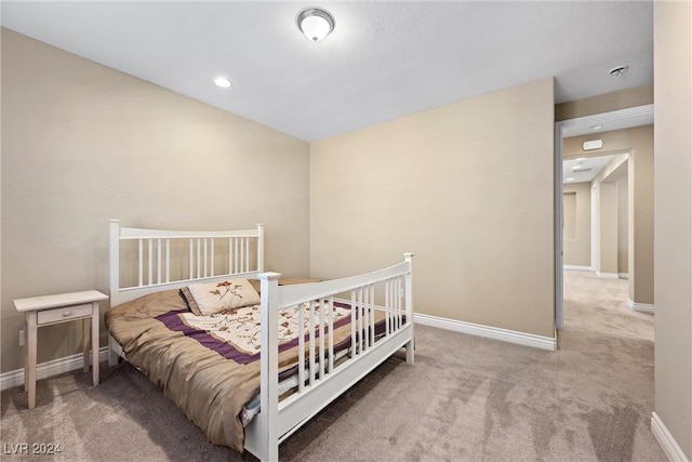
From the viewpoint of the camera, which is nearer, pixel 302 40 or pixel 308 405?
pixel 308 405

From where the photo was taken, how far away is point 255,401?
1.21 metres

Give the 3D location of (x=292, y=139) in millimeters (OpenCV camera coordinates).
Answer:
(-808, -1388, 4129)

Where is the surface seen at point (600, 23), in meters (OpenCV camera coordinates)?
(1.77, -1.44, 1.90)

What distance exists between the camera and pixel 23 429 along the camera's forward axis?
1.52 m

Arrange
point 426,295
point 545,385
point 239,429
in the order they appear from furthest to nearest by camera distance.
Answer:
point 426,295 → point 545,385 → point 239,429

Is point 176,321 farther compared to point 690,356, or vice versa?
point 176,321

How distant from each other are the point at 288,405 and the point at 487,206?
2594 mm

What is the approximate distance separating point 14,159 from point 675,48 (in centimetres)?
404

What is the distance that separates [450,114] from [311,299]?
272 cm

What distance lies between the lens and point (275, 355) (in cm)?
119

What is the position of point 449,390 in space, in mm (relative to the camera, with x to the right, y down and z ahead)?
(721, 1110, 1908)

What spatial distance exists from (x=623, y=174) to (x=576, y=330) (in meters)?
4.86

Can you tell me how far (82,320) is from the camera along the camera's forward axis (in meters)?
2.21

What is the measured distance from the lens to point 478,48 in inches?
84.6

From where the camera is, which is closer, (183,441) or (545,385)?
(183,441)

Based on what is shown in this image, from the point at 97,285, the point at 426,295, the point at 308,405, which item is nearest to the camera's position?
the point at 308,405

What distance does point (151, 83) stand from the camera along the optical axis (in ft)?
8.69

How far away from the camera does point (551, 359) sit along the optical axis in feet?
7.72

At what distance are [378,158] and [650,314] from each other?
13.4ft

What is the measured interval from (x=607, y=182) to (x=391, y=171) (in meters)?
6.57

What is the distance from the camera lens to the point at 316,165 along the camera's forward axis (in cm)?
433

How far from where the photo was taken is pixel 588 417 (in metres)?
1.62
